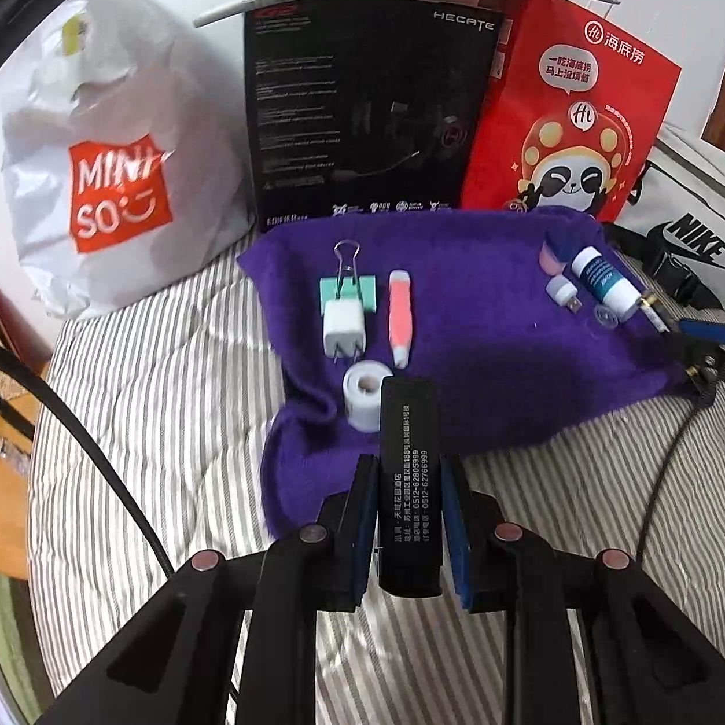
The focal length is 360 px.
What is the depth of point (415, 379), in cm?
13.3
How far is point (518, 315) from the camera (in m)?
0.282
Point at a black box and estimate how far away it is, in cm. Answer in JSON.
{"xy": [368, 112], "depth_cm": 23.8}
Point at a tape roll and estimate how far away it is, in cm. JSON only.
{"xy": [364, 393], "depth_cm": 19.4}
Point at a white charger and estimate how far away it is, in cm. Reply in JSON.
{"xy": [343, 327], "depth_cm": 22.0}
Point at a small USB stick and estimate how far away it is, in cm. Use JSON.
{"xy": [564, 292], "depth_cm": 28.1}
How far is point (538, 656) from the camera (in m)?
0.043
